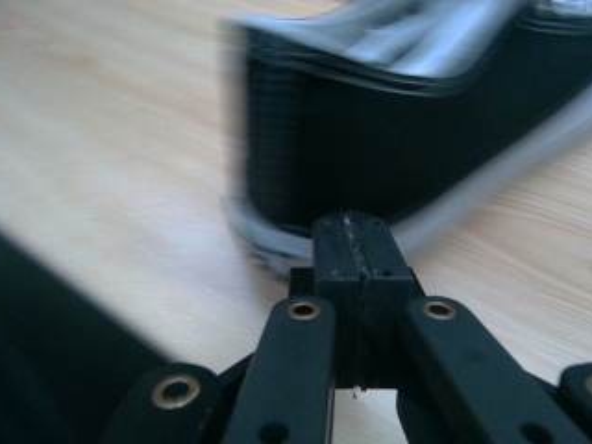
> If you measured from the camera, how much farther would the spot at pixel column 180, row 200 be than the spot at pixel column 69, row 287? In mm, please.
23mm.
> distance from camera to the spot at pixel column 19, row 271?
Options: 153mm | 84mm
153mm
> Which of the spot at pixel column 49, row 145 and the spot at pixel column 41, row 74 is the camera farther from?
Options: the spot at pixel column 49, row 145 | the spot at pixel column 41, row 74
the spot at pixel column 41, row 74
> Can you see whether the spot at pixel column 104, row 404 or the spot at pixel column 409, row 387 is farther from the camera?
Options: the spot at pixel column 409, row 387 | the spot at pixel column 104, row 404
the spot at pixel column 104, row 404
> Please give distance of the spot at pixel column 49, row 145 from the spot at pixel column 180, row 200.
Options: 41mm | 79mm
79mm
